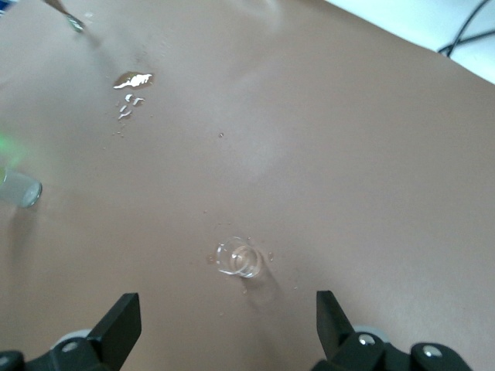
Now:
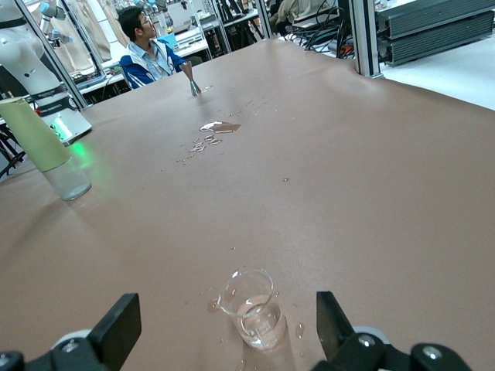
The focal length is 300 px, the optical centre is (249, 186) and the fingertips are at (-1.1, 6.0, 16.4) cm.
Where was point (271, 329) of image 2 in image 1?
[254, 266]
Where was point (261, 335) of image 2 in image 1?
[250, 270]
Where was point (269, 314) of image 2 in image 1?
[249, 253]
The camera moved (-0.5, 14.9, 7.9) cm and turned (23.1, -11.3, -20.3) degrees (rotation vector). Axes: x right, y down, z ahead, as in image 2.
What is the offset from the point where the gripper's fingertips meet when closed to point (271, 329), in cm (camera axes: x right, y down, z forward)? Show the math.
In image 1: (254, 266)
Lens distortion: small
Without the rotation = (254, 266) rotated by (-23.1, 11.3, 20.3) degrees = (261, 428)
Shift in y = 428 − 329 = 99 px
Pixels from centre = 428 − 186 = 242 px
Depth = (focal length × move down − pixels from centre × move ahead) / shift = (300 × 14.9 − 242 × 7.9) / 99 = (4470 − 1911.8) / 99 = 2558.2 / 99 = 25.8 cm
Right of the camera = (x − centre x) × depth / focal length = (271 − 249) × 25.8 / 300 = 1.9 cm
Down from the camera = (y − centre y) × depth / focal length = (329 − 186) × 25.8 / 300 = 12.3 cm
Offset = (right, down, depth) − fingertips = (1.9, 12.3, 25.8) − (-1.1, 6.0, 16.4) = (3.0, 6.3, 9.4) cm
Would the fingertips close on that exact spot? no
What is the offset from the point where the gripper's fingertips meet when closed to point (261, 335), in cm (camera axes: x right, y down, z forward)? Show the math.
In image 1: (250, 270)
Lens distortion: small
Without the rotation = (250, 270) rotated by (-23.1, 11.3, 20.3) degrees = (255, 431)
Shift in y = 431 − 335 = 96 px
Pixels from centre = 431 − 186 = 245 px
Depth = (focal length × move down − pixels from centre × move ahead) / shift = (300 × 14.9 − 245 × 7.9) / 96 = (4470 − 1935.5) / 96 = 2534.5 / 96 = 26.4 cm
Right of the camera = (x − centre x) × depth / focal length = (261 − 249) × 26.4 / 300 = 1.1 cm
Down from the camera = (y − centre y) × depth / focal length = (335 − 186) × 26.4 / 300 = 13.1 cm
Offset = (right, down, depth) − fingertips = (1.1, 13.1, 26.4) − (-1.1, 6.0, 16.4) = (2.2, 7.1, 10.0) cm
Would the fingertips close on that exact spot? no
